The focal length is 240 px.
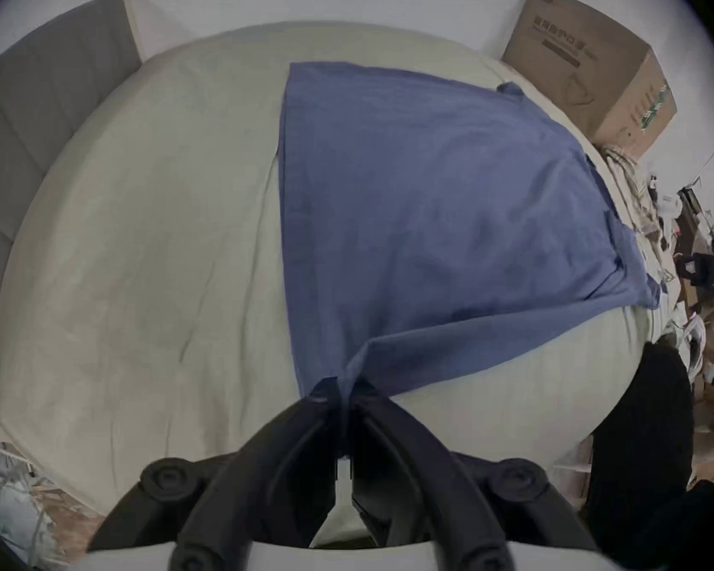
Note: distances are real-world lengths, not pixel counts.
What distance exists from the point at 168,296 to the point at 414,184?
22.3 cm

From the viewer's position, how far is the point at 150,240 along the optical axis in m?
0.15

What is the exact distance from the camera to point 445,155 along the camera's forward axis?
22.2 centimetres

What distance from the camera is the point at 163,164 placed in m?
0.18

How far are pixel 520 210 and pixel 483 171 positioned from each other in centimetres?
5.8

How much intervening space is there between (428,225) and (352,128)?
13.2 centimetres

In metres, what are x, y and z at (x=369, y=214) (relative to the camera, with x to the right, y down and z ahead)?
(0.011, -0.056, 0.187)

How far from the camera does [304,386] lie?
0.458ft

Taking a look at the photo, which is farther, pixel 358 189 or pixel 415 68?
pixel 415 68

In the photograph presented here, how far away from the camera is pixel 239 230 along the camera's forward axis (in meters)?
0.17

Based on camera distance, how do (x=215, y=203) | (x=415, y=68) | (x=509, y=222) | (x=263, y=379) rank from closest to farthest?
(x=263, y=379) → (x=215, y=203) → (x=509, y=222) → (x=415, y=68)

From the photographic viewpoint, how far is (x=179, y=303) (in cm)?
14.3

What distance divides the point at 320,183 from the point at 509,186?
20.1 centimetres

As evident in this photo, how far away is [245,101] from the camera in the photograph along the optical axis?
234 millimetres

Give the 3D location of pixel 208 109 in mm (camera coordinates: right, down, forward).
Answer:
(-195, -234, 224)

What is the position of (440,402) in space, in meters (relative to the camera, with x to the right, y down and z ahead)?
(0.060, 0.083, 0.155)

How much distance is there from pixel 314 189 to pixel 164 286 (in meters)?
0.14

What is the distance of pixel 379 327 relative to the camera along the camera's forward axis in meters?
0.15

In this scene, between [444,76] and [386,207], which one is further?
[444,76]

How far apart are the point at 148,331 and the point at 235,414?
8.9cm

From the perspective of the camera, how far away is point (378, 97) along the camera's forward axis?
0.25 m

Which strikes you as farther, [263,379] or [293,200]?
[293,200]

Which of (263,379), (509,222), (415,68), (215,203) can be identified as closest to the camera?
(263,379)
